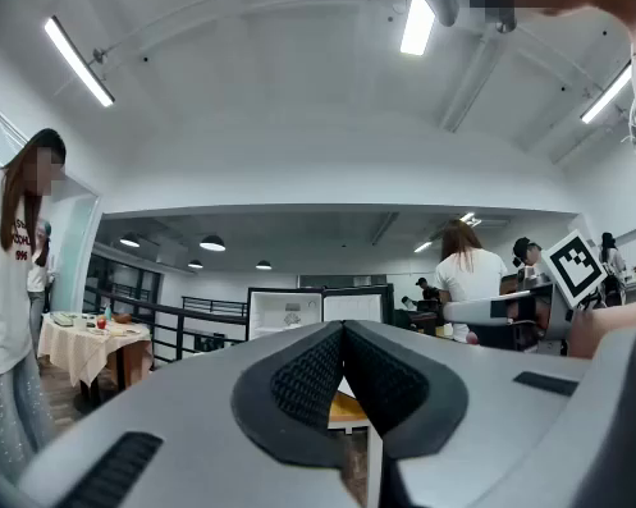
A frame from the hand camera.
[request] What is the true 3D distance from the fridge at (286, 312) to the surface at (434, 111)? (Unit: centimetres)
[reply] 319.8
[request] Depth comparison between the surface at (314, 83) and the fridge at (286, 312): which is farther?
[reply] surface at (314, 83)
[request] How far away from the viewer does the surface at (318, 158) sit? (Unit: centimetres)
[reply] 220.3
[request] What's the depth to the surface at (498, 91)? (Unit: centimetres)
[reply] 132.5
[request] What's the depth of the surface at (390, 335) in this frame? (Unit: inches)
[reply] 3.4
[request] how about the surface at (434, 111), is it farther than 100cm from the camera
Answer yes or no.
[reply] yes
